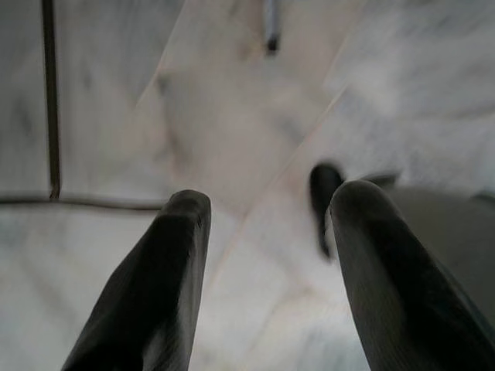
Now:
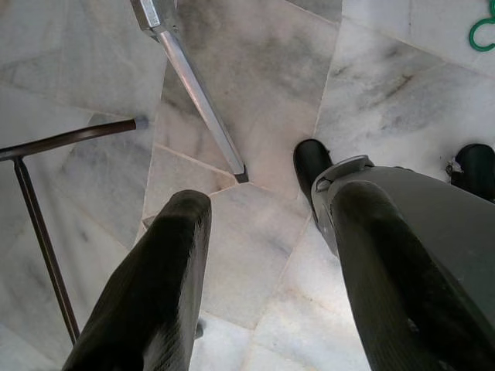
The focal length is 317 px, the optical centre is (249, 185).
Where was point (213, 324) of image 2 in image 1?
hidden
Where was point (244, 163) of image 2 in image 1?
[279, 33]
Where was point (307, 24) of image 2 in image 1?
out of view
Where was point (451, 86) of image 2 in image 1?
out of view
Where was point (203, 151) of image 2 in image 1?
[239, 10]
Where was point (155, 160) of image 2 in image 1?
[185, 12]
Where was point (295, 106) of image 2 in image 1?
out of view
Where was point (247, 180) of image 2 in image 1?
[276, 51]
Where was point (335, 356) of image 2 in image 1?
[322, 265]
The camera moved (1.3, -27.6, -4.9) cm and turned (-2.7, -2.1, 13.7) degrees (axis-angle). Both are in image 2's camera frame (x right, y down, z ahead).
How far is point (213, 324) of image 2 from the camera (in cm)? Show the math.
In image 1: hidden, so can't triangulate
Depth by eye ≈ 69.2 cm
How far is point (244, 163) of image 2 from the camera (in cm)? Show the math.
In image 1: (279, 33)
Lens distortion: small
Without the rotation = (279, 33) rotated by (2.7, 2.1, -13.7) degrees = (252, 10)
Shift in y = 10 - 163 = -153 px
Pixels from centre = 10 - 185 = -175 px
Depth = (focal length · move down - pixels from centre · move ahead) / shift = (317 · (-27.6) - (-175) · (-4.9)) / (-153) = (-8749.2 - 857.5) / (-153) = -9606.7 / (-153) = 62.8 cm
